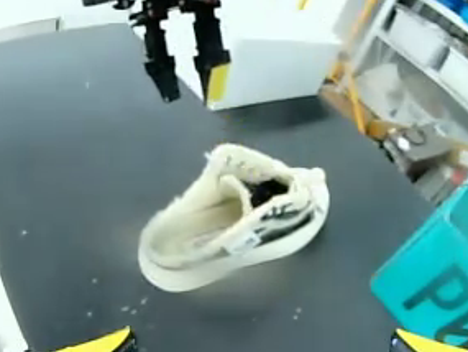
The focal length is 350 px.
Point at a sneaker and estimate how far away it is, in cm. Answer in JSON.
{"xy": [253, 211], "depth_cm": 34.0}
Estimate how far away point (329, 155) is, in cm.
60.9
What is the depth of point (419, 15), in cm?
212.0
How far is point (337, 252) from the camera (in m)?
0.466
